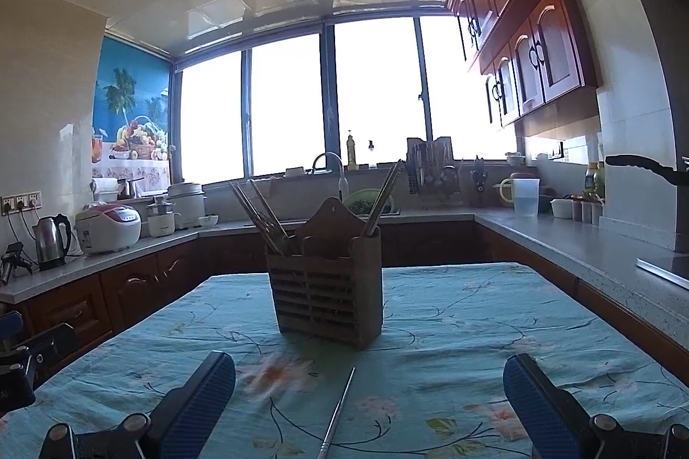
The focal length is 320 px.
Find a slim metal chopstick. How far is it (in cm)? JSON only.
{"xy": [335, 417], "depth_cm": 26.6}
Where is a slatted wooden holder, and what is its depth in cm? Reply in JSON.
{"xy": [329, 288], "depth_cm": 39.9}
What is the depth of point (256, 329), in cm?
46.7
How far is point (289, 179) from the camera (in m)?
2.029
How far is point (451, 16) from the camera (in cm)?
180.4
